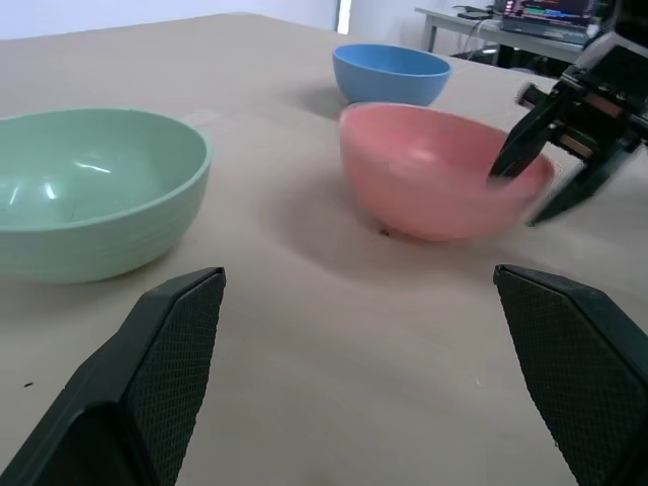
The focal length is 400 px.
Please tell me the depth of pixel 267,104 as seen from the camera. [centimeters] 45.8 cm
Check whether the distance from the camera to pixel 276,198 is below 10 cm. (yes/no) no
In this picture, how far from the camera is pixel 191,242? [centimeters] 24.7 cm
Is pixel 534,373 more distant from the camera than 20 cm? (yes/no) no
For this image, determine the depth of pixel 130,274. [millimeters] 221 mm
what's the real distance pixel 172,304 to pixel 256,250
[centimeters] 17.5 cm
